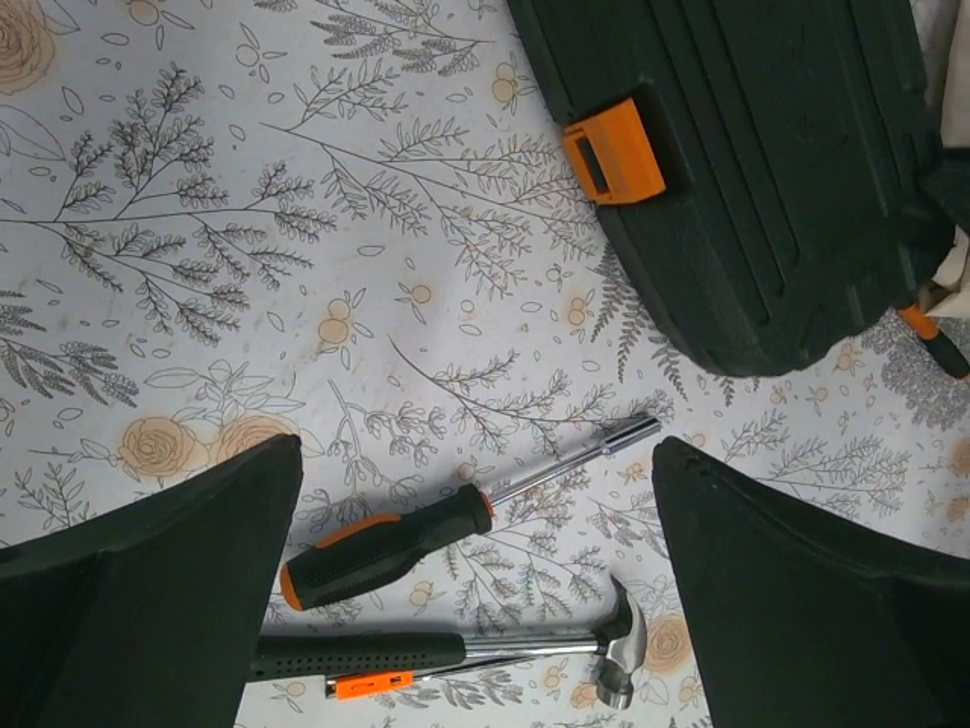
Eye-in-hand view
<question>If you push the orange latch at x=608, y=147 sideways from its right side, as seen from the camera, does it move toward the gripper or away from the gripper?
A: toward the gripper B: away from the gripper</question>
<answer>A</answer>
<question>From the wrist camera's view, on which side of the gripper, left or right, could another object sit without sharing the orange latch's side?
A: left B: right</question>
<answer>A</answer>
